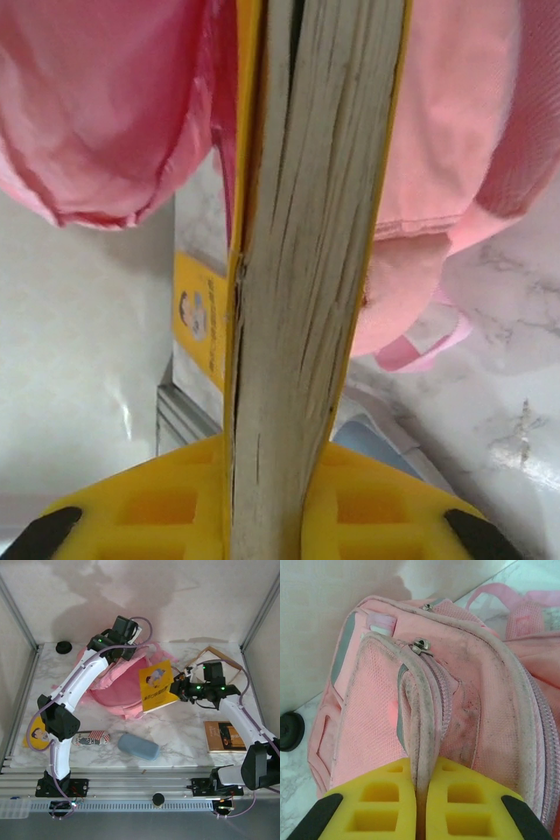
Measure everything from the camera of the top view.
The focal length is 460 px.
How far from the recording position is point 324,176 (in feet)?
0.200

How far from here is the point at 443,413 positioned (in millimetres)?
310

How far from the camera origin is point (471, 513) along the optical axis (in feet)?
0.211

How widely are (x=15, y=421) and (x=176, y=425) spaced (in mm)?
253

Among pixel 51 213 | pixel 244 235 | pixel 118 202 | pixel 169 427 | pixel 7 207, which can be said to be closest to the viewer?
pixel 244 235

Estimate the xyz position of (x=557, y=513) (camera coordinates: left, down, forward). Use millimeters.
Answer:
(-149, 126, 249)

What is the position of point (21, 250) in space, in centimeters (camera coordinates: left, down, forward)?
(39.3, -4.5, 68.0)

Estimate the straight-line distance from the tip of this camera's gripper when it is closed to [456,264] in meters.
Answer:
0.241

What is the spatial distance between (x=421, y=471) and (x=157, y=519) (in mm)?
272

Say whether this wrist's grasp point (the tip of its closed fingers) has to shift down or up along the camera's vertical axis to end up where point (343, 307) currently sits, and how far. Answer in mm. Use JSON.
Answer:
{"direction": "up", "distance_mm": 33}

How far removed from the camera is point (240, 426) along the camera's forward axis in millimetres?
66

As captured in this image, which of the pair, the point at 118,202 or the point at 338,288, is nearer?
the point at 338,288

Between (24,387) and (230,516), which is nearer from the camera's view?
(230,516)

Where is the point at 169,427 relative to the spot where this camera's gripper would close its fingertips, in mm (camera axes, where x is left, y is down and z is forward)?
(189, 220, 696)

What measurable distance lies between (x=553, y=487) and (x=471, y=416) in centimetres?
5.6

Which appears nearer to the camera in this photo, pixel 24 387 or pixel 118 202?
pixel 118 202

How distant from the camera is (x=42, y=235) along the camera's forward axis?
0.694 meters

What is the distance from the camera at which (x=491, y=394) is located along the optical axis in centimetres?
28.0

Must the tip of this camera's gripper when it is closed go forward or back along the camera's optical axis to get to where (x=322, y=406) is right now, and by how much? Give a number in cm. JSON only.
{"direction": "back", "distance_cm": 2.4}

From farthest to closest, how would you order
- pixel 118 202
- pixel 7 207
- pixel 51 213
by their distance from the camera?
pixel 7 207
pixel 118 202
pixel 51 213

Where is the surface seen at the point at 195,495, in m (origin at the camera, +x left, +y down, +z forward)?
(0.013, 0.032, 0.068)

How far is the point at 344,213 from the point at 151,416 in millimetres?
855

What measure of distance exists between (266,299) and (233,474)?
0.026 meters

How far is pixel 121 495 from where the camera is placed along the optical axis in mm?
67

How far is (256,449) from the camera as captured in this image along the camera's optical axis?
0.066m

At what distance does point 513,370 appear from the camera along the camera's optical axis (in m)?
0.268

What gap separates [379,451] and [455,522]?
0.923 feet
